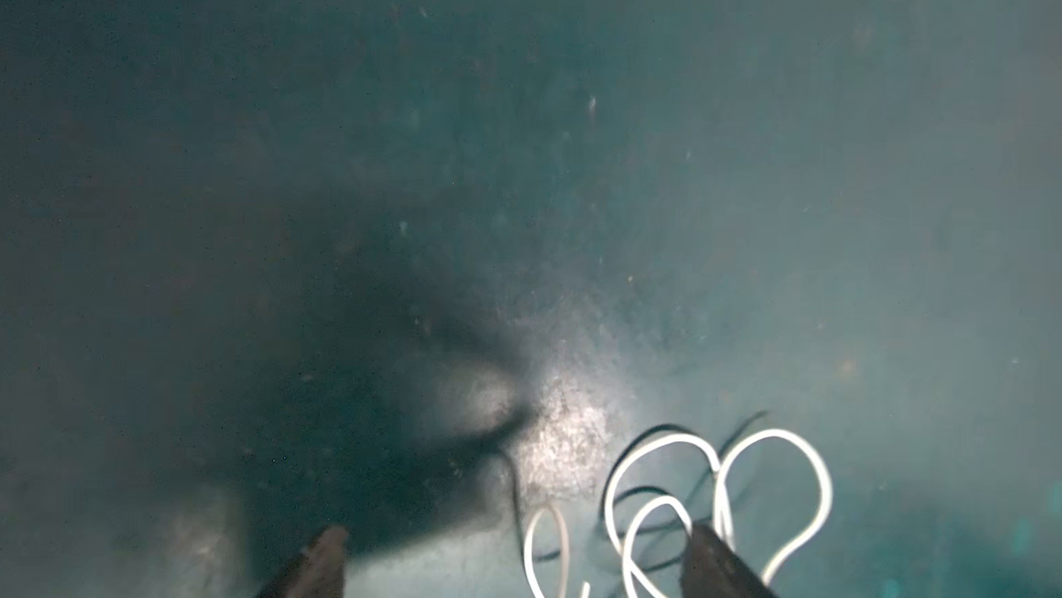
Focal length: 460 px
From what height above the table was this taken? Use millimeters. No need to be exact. 116
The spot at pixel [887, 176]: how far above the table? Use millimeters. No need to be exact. 0
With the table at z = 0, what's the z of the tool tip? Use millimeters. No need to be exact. 32
